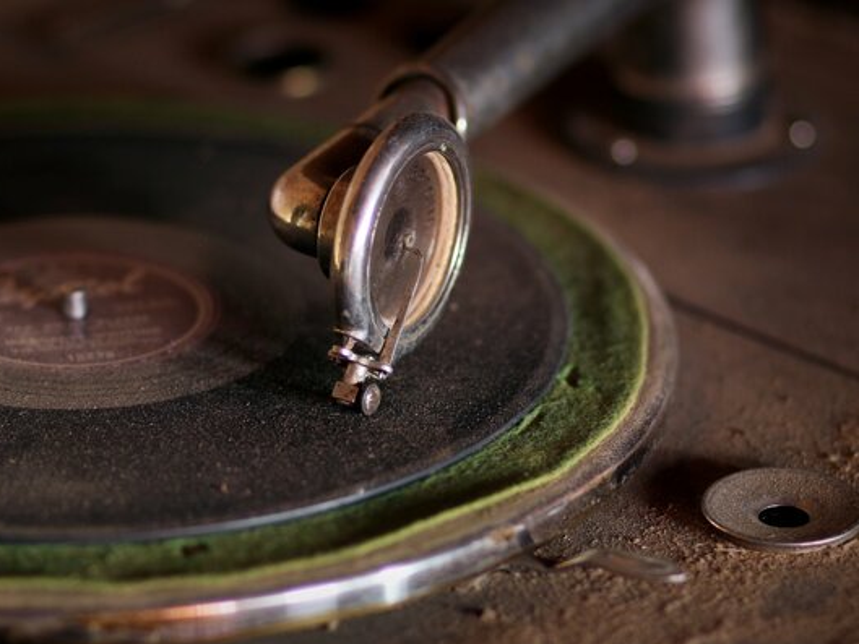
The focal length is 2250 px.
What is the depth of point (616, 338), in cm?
59.1
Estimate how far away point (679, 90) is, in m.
0.717
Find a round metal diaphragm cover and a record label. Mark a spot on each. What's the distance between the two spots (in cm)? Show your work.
Round metal diaphragm cover: at (400, 231), depth ≈ 55.0 cm
Record label: at (75, 341), depth ≈ 58.4 cm
Offset across the image ≈ 8.8 cm
Depth offset = 58.4 − 55.0 = 3.4 cm
Straight-line distance = √(offset across the image² + depth offset²) = √(8.8² + 3.4²) = 9.4 cm
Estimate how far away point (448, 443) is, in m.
0.535
